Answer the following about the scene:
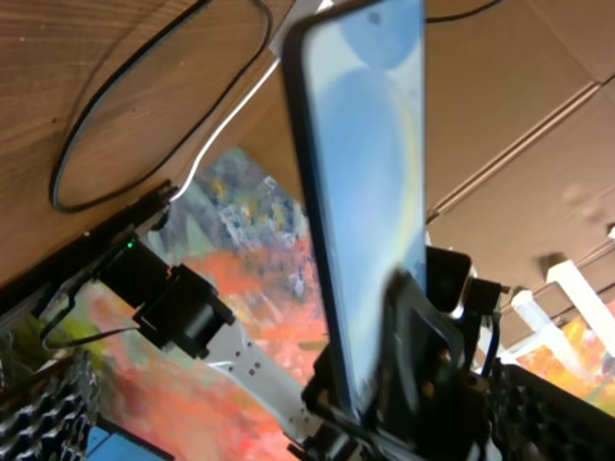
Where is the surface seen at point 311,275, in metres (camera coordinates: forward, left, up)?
(1.121, -0.012, -0.122)

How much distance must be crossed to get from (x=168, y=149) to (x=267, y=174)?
586 millimetres

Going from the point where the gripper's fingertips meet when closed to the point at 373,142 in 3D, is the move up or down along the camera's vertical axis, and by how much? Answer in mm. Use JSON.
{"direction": "up", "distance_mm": 63}

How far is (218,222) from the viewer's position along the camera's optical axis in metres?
1.104

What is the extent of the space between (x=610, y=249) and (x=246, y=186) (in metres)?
0.839

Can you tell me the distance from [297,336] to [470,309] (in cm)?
100.8

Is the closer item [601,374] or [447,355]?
[447,355]

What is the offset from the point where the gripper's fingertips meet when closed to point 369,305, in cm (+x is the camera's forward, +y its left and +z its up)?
(6.3, -2.7, 0.6)

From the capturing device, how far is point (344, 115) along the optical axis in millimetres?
120

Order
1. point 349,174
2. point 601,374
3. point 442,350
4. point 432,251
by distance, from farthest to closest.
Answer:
point 601,374 → point 432,251 → point 442,350 → point 349,174

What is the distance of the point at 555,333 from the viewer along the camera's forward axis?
103.8 centimetres

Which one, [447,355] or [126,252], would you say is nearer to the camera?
[447,355]

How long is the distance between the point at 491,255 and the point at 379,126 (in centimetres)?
94.0

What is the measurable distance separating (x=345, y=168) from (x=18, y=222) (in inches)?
9.59

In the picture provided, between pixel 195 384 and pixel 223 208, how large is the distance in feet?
2.113

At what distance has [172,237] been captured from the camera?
1156 millimetres

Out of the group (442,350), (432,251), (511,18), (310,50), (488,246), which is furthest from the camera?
(488,246)

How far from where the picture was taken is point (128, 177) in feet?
1.307

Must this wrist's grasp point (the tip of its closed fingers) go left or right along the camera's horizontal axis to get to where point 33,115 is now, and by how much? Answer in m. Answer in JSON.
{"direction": "left", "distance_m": 0.125}

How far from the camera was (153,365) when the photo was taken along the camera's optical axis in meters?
1.363

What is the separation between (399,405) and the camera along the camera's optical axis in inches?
7.26

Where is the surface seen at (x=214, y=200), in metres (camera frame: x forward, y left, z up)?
(1.081, 0.242, 0.078)

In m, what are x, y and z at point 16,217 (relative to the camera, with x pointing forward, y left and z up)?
(0.257, 0.184, 0.008)

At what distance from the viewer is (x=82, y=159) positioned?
27.6 centimetres

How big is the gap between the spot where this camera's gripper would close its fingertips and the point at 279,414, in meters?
0.440

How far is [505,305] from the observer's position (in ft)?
3.403

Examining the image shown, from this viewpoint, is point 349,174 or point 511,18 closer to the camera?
point 349,174
